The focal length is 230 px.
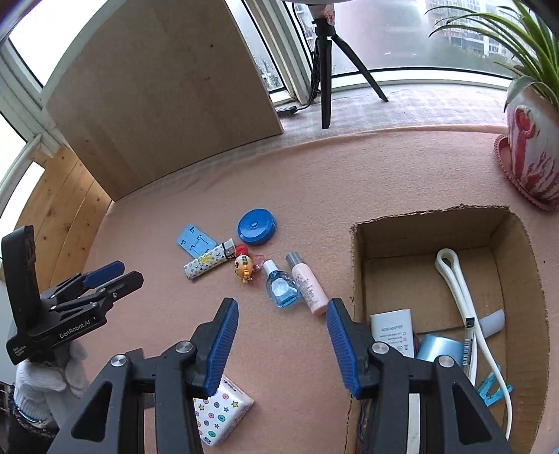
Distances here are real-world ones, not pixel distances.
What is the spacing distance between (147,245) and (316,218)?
314 millimetres

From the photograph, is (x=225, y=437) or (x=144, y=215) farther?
(x=144, y=215)

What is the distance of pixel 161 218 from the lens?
404 millimetres

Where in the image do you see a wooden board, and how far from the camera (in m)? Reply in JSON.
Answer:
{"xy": [161, 98], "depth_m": 0.350}

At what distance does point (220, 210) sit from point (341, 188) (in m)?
0.18

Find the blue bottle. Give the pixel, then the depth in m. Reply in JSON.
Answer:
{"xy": [280, 289], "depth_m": 0.226}

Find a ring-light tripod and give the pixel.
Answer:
[325,72]

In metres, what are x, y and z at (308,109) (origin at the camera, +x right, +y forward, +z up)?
(0.058, 0.421, 0.239)

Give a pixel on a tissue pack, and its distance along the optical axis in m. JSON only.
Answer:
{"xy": [220, 414], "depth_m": 0.161}

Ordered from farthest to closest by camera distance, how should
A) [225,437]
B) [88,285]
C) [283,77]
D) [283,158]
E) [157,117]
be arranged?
1. [283,77]
2. [157,117]
3. [283,158]
4. [88,285]
5. [225,437]

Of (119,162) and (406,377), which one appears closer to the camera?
(406,377)

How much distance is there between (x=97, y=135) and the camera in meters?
0.40

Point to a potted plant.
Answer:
[533, 161]

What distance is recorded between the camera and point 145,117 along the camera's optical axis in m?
0.38

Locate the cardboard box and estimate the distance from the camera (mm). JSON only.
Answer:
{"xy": [429, 220], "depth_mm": 164}

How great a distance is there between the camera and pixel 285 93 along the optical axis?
45.8 centimetres

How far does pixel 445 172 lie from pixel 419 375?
277 mm

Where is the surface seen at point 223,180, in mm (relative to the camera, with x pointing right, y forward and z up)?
(-96, 382, 81)

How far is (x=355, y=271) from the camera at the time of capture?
0.16m

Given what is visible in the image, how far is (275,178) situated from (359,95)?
10.64 inches

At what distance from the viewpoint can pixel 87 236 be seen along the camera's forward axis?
0.50 m

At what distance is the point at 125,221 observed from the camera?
47.5 cm

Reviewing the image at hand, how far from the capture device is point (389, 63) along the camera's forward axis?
0.37 metres
